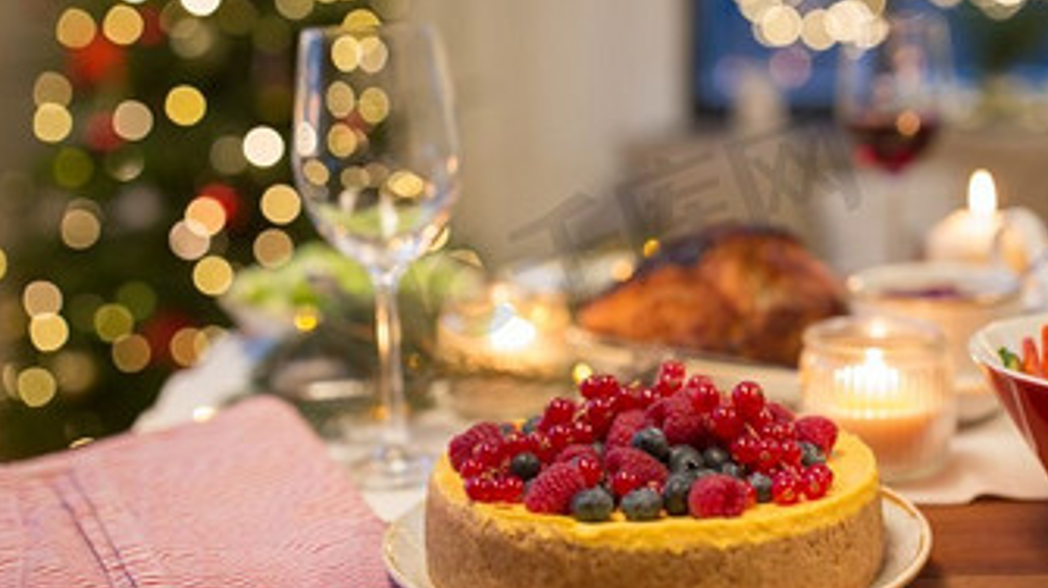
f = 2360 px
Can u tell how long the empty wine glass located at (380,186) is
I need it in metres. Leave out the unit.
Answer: 0.24
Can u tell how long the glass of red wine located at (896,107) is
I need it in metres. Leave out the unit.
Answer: 0.19
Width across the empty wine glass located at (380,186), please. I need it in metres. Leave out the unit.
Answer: 0.08
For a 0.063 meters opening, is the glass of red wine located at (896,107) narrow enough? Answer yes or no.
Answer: No.
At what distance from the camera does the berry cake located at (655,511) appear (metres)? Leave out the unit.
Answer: 1.00
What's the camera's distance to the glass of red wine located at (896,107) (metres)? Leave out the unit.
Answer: 1.84
